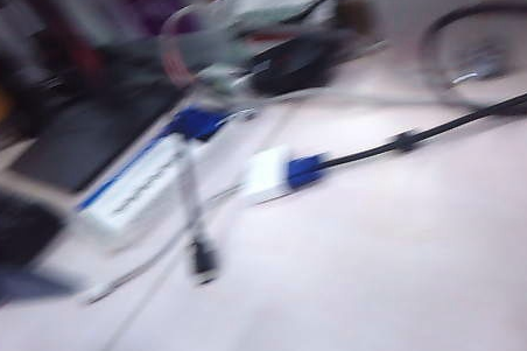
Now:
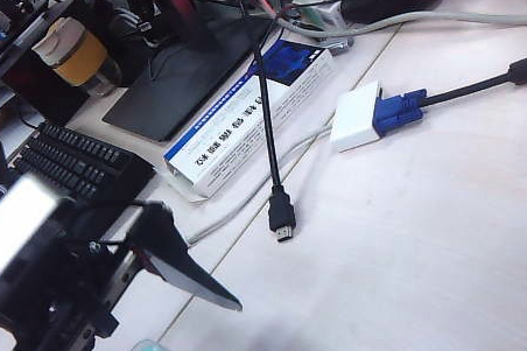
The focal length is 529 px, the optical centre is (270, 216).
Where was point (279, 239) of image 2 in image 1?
[202, 282]
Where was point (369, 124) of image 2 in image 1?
[279, 180]
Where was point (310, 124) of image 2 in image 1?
[223, 180]
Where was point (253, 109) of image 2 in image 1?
[169, 164]
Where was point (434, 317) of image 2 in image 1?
[342, 344]
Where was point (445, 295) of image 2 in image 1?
[351, 325]
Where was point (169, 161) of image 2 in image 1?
[85, 211]
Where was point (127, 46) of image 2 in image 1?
[32, 99]
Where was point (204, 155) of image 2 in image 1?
[123, 205]
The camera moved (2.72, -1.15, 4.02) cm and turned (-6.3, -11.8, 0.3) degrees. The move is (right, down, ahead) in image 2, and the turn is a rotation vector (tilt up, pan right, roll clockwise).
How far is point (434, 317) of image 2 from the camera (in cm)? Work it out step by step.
Match in image 1: (342, 344)
Lens distortion: small
Corrected for the turn = (342, 344) rotated by (6.3, 11.8, -0.3) degrees = (456, 288)
Disparity in y = 288 − 317 = -29 px
Pixels from centre = 288 − 216 = 72 px
Depth = (focal length × move down − pixels from centre × move ahead) / disparity = (529 × (-1.15) − 72 × 4.02) / (-29) = (-608.35 − 289.44) / (-29) = -897.79 / (-29) = 31.0 cm
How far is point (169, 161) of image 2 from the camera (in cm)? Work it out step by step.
Match in image 1: (85, 211)
Lens distortion: small
Corrected for the turn = (85, 211) rotated by (6.3, 11.8, -0.3) degrees = (200, 155)
Disparity in x = 200 − 169 = 31 px
Pixels from centre = 200 − 270 = -70 px
Depth = (focal length × move right − pixels from centre × move ahead) / disparity = (529 × 2.72 − (-70) × 4.02) / 31 = (1438.88 − (-281.4)) / 31 = 1720.28 / 31 = 55.5 cm
